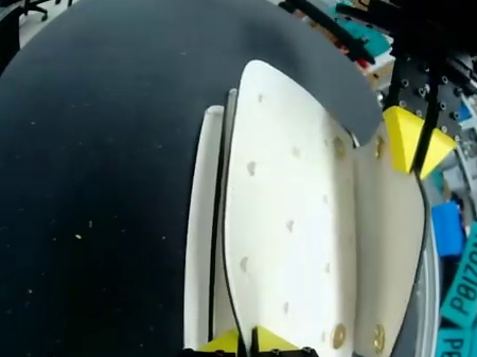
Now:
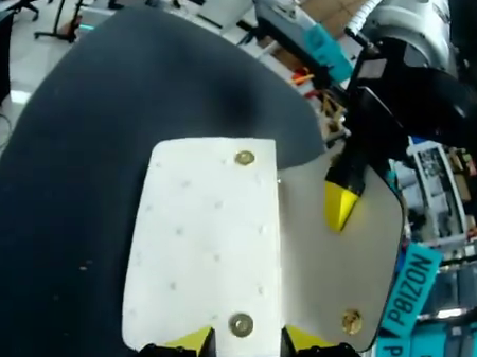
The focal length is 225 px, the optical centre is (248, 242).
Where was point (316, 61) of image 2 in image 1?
[350, 35]
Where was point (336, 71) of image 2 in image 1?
[372, 45]
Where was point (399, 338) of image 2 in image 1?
[460, 329]
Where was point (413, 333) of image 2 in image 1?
[475, 323]
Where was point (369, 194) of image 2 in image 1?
moved
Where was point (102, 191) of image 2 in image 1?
[123, 114]
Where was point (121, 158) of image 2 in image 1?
[156, 77]
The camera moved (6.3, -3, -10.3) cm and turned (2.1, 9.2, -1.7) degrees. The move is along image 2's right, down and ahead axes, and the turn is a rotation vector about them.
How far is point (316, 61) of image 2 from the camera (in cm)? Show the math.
Same point in image 1: (350, 35)
Lens distortion: too large to triangulate
Depth by eye ≈ 96.0 cm
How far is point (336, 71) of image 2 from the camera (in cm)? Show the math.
Same point in image 1: (372, 45)
Lens distortion: too large to triangulate
Depth by eye ≈ 100.6 cm
